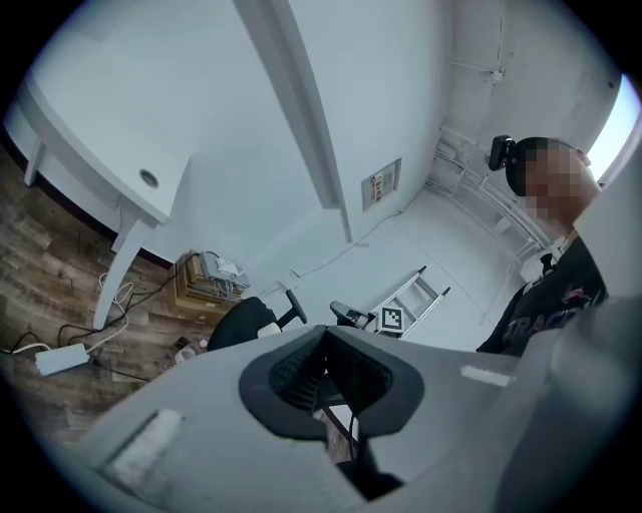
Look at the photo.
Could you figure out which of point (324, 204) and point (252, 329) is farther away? point (324, 204)
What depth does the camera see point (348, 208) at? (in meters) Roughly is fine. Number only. 1.3
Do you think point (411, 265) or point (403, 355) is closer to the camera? point (403, 355)
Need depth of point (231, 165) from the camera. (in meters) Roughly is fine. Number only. 0.7
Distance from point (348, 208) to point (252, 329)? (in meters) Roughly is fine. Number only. 1.2
